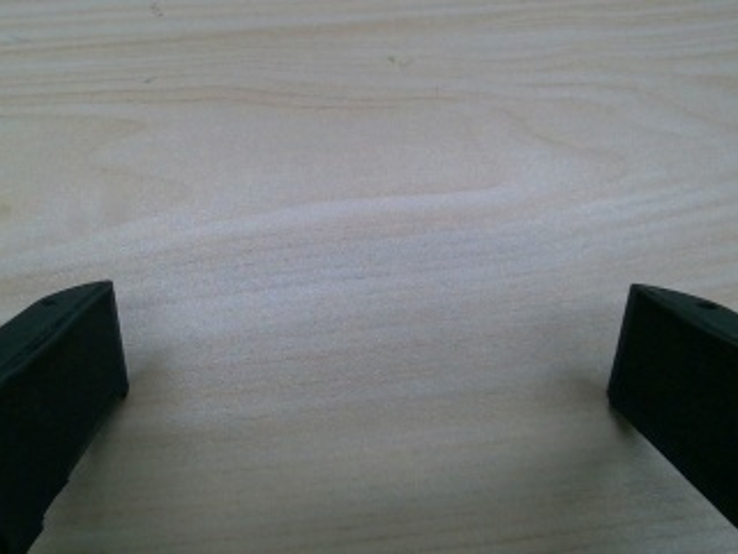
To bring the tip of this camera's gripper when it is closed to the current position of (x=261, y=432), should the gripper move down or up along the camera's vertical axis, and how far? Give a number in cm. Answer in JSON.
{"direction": "down", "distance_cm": 2.1}

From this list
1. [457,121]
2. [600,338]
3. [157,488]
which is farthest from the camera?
[457,121]

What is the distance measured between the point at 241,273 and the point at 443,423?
51 mm

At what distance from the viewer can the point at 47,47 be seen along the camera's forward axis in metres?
0.129

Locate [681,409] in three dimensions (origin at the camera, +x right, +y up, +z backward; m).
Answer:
(0.045, -0.019, -0.076)

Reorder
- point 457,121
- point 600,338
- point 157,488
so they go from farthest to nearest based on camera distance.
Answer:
point 457,121, point 600,338, point 157,488

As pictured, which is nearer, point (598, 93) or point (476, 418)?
point (476, 418)

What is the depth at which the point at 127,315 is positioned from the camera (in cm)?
9.8

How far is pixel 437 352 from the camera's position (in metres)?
0.101

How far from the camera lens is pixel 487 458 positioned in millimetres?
93

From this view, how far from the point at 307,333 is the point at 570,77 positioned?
0.100 m

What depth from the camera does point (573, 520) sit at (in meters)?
0.090

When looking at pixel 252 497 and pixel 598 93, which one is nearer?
pixel 252 497

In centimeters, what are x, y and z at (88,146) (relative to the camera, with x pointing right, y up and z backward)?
(-6.8, 3.2, -11.5)

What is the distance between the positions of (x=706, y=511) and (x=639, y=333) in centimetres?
3.7

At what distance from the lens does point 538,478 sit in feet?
0.303

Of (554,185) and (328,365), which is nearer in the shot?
(328,365)

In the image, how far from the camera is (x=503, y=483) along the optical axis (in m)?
0.091

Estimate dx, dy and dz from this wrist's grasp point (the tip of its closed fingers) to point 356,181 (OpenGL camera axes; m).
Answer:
(-0.002, 0.030, -0.004)

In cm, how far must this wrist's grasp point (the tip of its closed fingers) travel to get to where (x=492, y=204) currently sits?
3.8

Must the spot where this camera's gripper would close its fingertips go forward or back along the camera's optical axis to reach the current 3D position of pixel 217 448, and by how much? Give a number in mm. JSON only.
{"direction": "back", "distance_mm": 25}

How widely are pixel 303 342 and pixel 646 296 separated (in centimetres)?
6.0

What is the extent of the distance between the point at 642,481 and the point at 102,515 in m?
0.096

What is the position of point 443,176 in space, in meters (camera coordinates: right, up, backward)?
(0.017, 0.024, -0.120)

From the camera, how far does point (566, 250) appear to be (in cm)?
11.4

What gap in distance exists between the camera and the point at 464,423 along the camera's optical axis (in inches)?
3.75

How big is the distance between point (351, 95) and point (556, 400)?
87 mm
